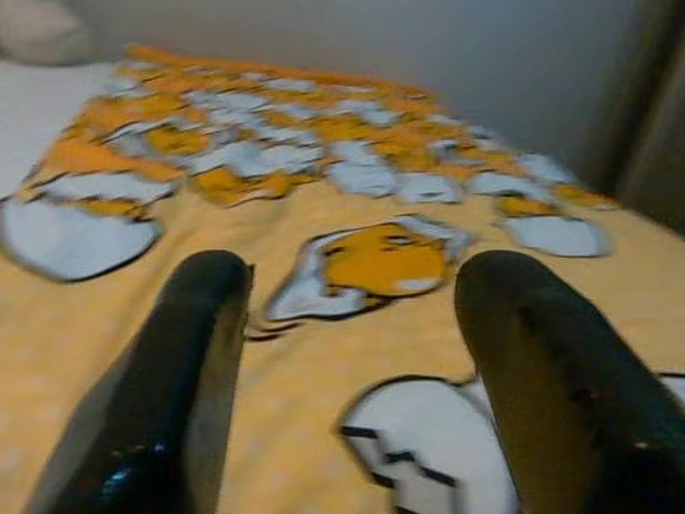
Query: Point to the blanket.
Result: (339, 194)
